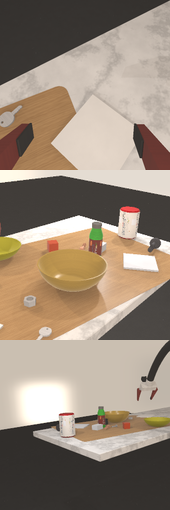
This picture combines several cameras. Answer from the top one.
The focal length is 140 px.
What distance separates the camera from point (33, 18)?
54.89 inches

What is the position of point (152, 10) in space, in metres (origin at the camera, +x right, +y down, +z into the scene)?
(0.171, -0.189, 0.348)

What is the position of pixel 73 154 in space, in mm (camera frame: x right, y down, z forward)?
(-16, 103, 220)

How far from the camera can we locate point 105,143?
0.22m

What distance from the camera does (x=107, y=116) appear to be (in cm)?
24.0

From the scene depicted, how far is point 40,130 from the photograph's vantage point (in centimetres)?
24.3

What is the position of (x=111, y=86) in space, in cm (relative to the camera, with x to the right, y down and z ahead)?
(5.0, 0.2, 26.8)

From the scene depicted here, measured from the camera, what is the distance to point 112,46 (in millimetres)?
307

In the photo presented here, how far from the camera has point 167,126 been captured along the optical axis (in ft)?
0.76

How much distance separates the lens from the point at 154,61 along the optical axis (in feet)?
0.93

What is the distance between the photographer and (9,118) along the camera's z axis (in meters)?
0.25

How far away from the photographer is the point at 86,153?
21.9 cm
